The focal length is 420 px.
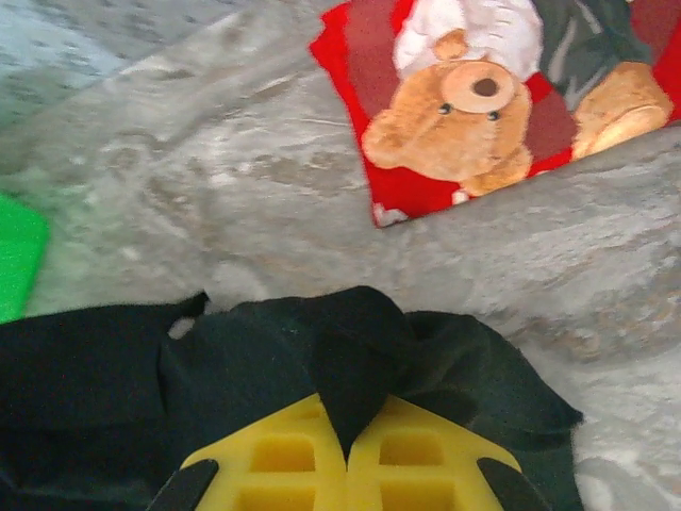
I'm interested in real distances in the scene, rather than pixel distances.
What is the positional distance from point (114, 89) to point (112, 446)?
456 millimetres

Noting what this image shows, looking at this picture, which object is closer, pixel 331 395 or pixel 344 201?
pixel 331 395

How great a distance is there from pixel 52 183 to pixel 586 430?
68.9 cm

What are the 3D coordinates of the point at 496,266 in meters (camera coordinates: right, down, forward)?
(0.120, 0.008, 0.323)

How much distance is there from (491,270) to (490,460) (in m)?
0.278

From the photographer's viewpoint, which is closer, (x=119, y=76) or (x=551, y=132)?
(x=551, y=132)

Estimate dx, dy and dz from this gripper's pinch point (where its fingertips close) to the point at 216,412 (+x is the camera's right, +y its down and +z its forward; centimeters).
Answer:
(-8.7, 7.2, 19.1)

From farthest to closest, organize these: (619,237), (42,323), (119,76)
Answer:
(119,76) → (42,323) → (619,237)

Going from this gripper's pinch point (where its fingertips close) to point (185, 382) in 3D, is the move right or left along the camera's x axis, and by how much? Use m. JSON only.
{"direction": "left", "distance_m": 0.115}

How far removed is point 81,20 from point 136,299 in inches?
12.69

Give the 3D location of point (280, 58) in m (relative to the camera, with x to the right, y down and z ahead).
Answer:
(-0.065, -0.209, 0.437)

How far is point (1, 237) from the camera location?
0.503 meters

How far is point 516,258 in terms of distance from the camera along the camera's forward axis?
12.48 inches

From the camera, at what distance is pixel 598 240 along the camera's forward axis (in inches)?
11.64

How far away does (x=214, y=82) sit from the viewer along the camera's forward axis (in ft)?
1.553

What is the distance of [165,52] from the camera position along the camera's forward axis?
0.514m

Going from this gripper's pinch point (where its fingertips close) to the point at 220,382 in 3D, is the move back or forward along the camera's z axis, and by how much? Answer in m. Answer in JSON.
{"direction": "forward", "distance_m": 0.187}

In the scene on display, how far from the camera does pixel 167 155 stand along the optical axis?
1.612ft

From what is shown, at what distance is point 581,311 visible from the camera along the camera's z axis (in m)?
0.294

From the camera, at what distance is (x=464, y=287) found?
0.331m

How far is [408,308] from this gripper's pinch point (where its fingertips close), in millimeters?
261

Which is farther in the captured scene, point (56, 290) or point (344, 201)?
point (56, 290)

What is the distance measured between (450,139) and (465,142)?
1.2cm

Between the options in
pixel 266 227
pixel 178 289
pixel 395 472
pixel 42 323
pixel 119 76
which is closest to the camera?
pixel 395 472

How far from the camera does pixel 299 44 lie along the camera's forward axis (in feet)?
1.404

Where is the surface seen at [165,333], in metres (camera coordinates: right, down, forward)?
(-0.142, 0.063, 0.334)

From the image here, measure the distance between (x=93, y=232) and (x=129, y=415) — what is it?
0.314 meters
